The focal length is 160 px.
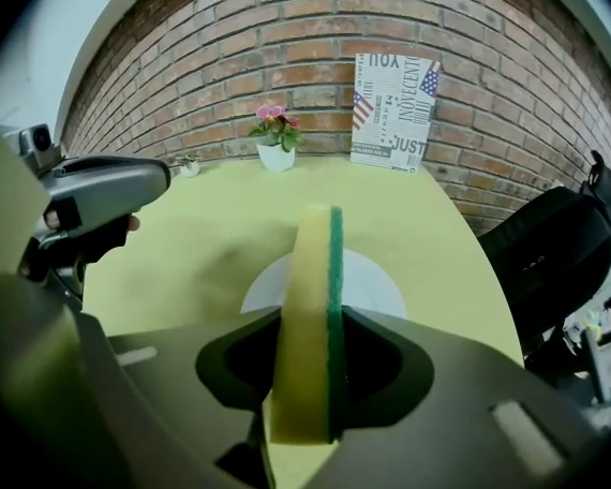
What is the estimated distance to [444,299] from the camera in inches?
5.43

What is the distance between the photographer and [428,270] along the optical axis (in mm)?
163

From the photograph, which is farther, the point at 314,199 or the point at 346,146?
the point at 346,146

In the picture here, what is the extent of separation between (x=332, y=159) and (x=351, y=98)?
0.533ft

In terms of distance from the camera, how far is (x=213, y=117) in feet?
1.225

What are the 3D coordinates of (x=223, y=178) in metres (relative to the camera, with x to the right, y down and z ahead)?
(-0.222, -0.172, 0.392)

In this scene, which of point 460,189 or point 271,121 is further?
point 460,189

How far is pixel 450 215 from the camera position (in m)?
0.215

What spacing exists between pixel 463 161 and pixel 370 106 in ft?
1.089

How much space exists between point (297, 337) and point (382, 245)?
16.4 cm

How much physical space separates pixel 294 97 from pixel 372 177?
282 mm

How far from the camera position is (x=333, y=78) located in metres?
0.260

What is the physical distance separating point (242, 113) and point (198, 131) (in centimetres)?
18.5

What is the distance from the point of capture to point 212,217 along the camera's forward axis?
0.282 metres

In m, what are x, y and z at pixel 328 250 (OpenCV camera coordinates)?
(0.015, 0.004, 0.108)

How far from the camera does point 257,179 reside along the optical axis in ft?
1.180

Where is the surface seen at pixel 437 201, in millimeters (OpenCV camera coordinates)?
(249, -78, 241)

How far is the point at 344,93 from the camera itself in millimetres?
282

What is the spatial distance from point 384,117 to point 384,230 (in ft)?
0.854

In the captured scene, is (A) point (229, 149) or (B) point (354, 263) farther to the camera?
(A) point (229, 149)

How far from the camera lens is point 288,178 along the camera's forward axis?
0.344m

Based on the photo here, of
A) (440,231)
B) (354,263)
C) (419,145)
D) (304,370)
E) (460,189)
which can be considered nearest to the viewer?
(304,370)

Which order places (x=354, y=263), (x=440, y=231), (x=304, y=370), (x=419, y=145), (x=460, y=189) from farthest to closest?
(x=460, y=189) > (x=419, y=145) > (x=440, y=231) > (x=354, y=263) > (x=304, y=370)
